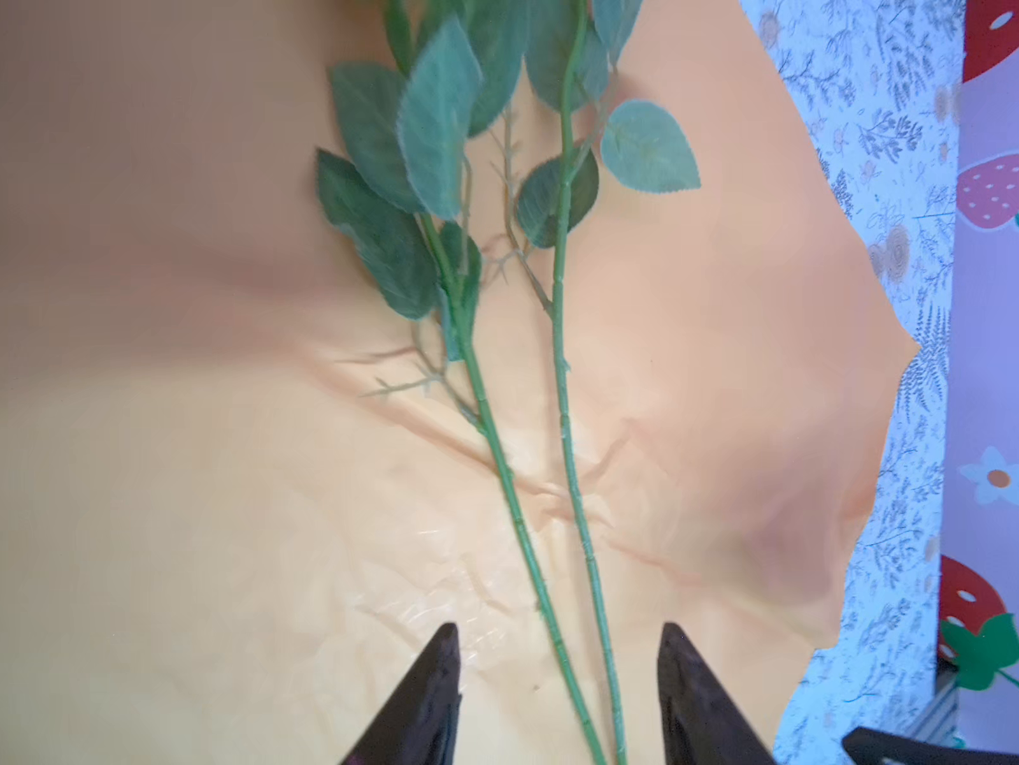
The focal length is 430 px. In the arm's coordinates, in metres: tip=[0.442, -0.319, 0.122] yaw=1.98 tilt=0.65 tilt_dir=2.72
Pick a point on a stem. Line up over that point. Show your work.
Stem: at (606, 644)
Where the gripper would land: (439, 519)
Error right in the image ≈ 0.090 m
Error up in the image ≈ -0.078 m
Image right, in the arm's axes = (cos(yaw), sin(yaw)) = (cos(1.98), sin(1.98)) = (-0.398, 0.917)
Image up, in the arm's axes = (-sin(yaw), cos(yaw)) = (-0.917, -0.398)
Move = error right × image right + error up × image up = 0.090 × (-0.398, 0.917) + (-0.078) × (-0.917, -0.398) = (0.036, 0.114) m
New position = tip + move = (0.442, -0.319) + (0.036, 0.114) = (0.478, -0.205) m
Distance to move = √(0.036² + 0.114²) = 0.120 m
Lined up before moving (within 0.02 m)? 0.120 ≥ 0.02, so no
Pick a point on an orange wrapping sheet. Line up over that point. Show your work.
Orange wrapping sheet: at (232, 530)
Where the gripper would land: (439, 519)
Error right in the image ≈ -0.070 m
Error up in the image ≈ 0.009 m, after correcting for the viewing angle (in raw pixels, the point is below the landing spot)
Image right, in the arm's axes = (cos(yaw), sin(yaw)) = (cos(1.98), sin(1.98)) = (-0.398, 0.917)
Image up, in the arm's axes = (-sin(yaw), cos(yaw)) = (-0.917, -0.398)
Move = error right × image right + error up × image up = -0.070 × (-0.398, 0.917) + 0.009 × (-0.917, -0.398) = (0.020, -0.068) m
New position = tip + move = (0.442, -0.319) + (0.020, -0.068) = (0.462, -0.387) m
Distance to move = √(0.020² + (-0.068)²) = 0.071 m
Lined up before moving (within 0.02 m)? 0.071 ≥ 0.02, so no
